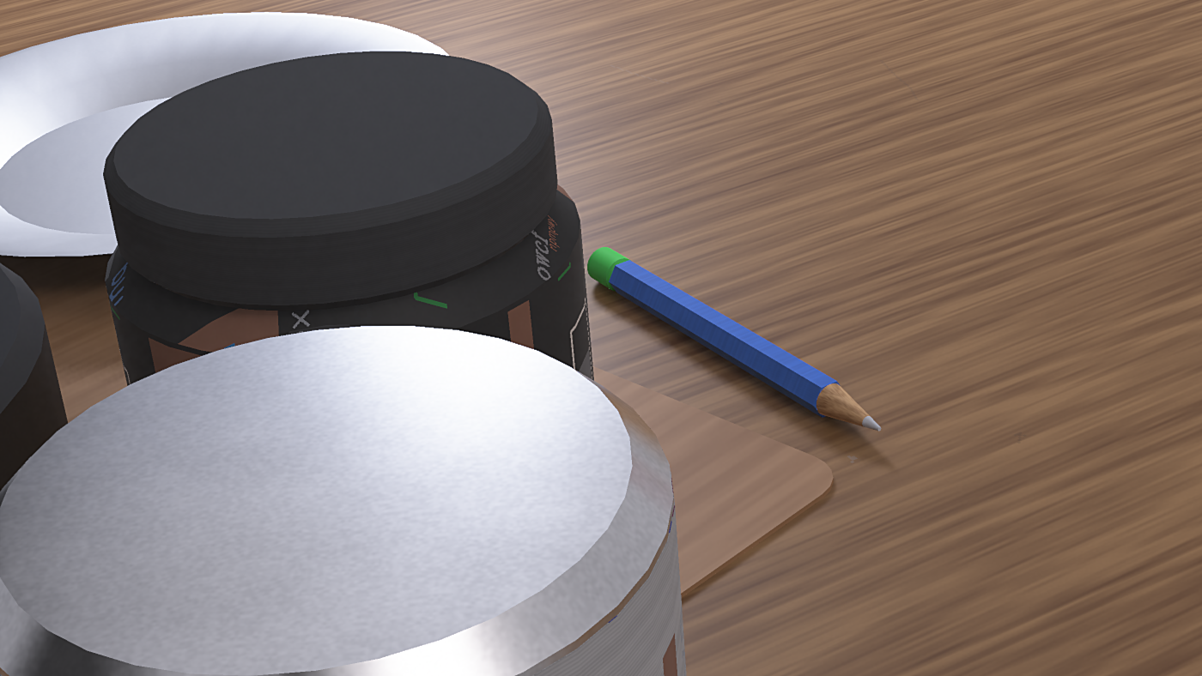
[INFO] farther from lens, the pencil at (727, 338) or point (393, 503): the pencil at (727, 338)
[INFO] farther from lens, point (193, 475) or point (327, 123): point (327, 123)
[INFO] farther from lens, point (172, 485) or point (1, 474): point (1, 474)
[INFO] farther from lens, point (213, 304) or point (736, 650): point (736, 650)
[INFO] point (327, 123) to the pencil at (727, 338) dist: 146 mm
